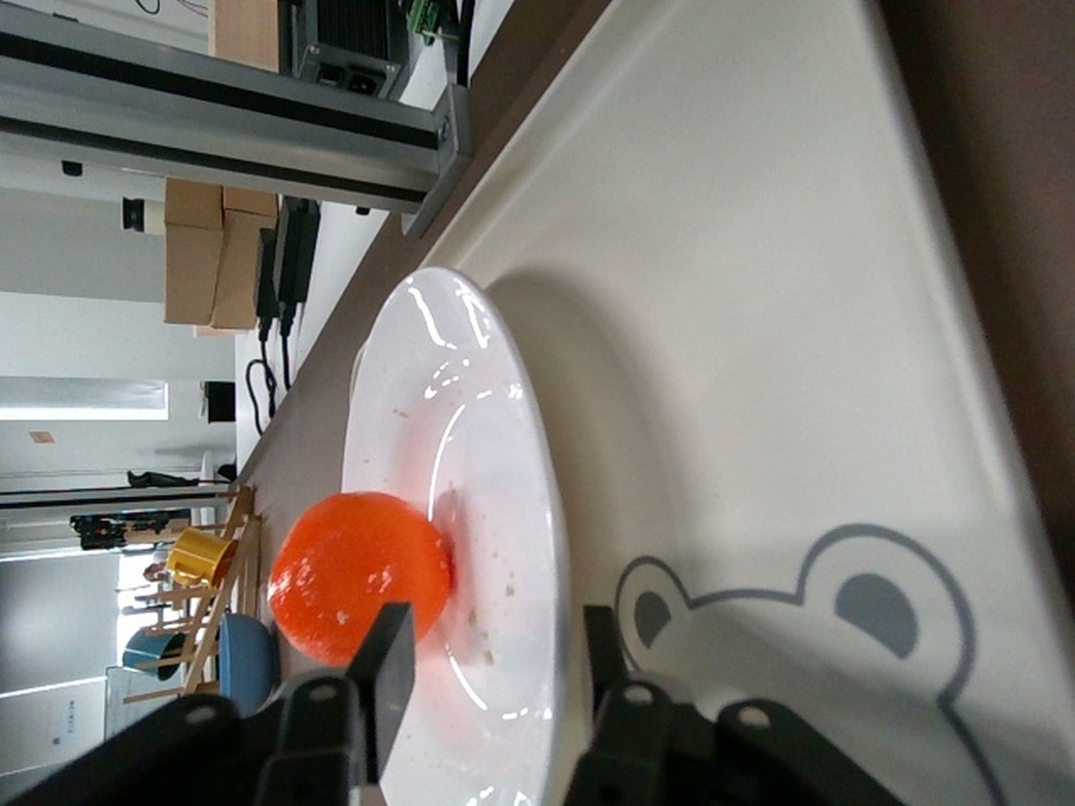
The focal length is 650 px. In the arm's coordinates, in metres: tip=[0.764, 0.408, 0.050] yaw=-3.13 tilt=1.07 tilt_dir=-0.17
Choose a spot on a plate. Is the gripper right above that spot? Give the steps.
Plate: pixel (489, 489)
Spot straight below the gripper: (645, 615)
Offset right in the image ≈ -0.100 m
Offset up in the image ≈ 0.030 m
Image right, in the arm's axes = (cos(yaw), sin(yaw)) = (cos(-3.13), sin(-3.13)) = (-1.000, -0.012)
Image up, in the arm's axes = (-sin(yaw), cos(yaw)) = (0.012, -1.000)
Move = offset right × image right + offset up × image up = -0.100 × (-1.000, -0.012) + 0.030 × (0.012, -1.000) = (0.100, -0.029) m
Goal = tip + move = (0.764, 0.408) + (0.100, -0.029) = (0.864, 0.379) m
Distance to move = √(0.100² + (-0.029)²) = 0.104 m
Lined up (within 0.02 m)? 0.104 ≥ 0.02, so no
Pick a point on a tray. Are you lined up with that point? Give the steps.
Tray: pixel (758, 334)
Spot straight below the gripper: (645, 615)
Offset right in the image ≈ 0.043 m
Offset up in the image ≈ 0.076 m
Image right, in the arm's axes = (cos(yaw), sin(yaw)) = (cos(-3.13), sin(-3.13)) = (-1.000, -0.012)
Image up, in the arm's axes = (-sin(yaw), cos(yaw)) = (0.012, -1.000)
Move = offset right × image right + offset up × image up = 0.043 × (-1.000, -0.012) + 0.076 × (0.012, -1.000) = (-0.042, -0.077) m
Goal = tip + move = (0.764, 0.408) + (-0.042, -0.077) = (0.722, 0.331) m
Distance to move = √((-0.042)² + (-0.077)²) = 0.088 m
Lined up (within 0.02 m)? 0.088 ≥ 0.02, so no
